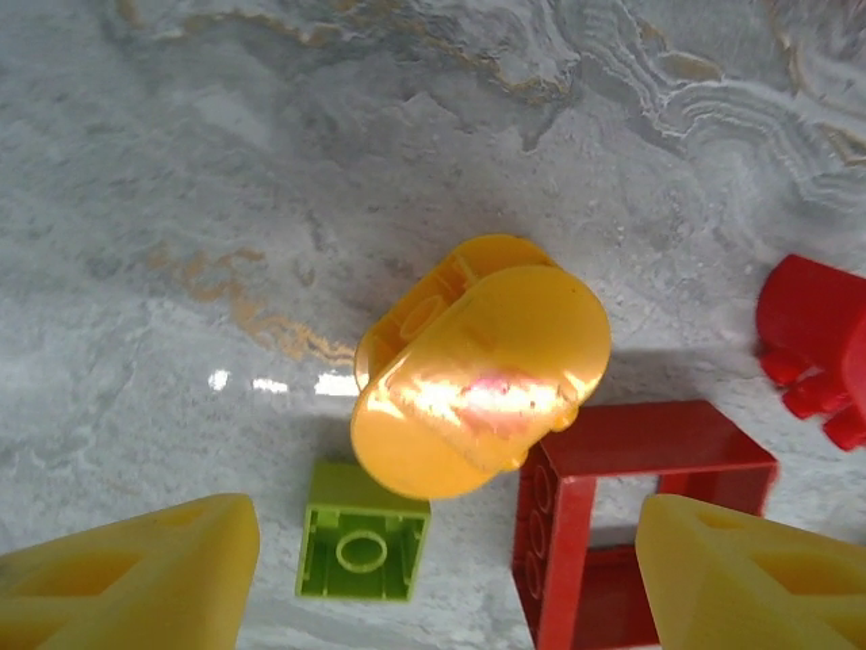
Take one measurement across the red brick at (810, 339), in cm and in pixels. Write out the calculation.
Actual size ≈ 4.5 cm
Edges: (810, 260), (810, 417)
Apparent size = 417 - 260 = 157 px
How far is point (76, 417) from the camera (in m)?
0.140
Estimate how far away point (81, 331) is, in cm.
13.1
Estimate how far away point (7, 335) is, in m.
0.129
